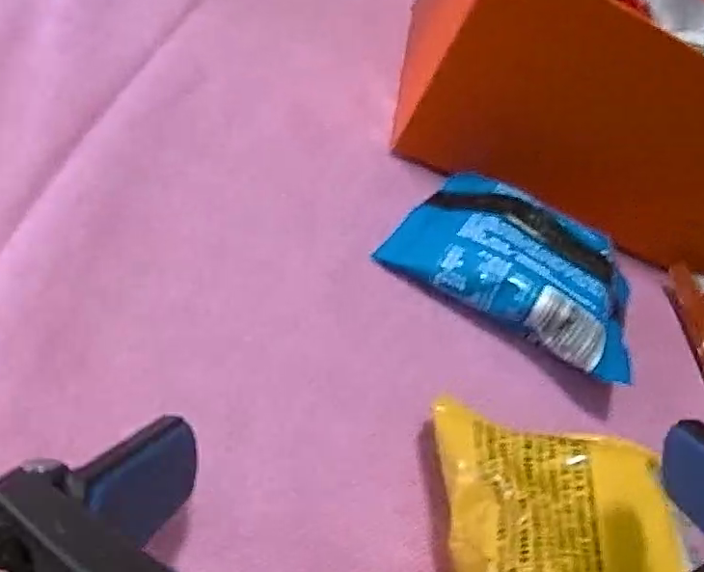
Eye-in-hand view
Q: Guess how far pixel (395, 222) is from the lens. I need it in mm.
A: ~272 millimetres.
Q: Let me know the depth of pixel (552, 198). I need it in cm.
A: ~30.4 centimetres.
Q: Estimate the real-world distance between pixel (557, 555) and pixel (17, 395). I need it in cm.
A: ~13.8 centimetres.
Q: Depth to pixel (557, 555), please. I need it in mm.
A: ~151 millimetres.
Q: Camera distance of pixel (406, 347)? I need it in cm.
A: ~23.2 centimetres.
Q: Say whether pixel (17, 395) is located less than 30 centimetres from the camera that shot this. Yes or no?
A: Yes.
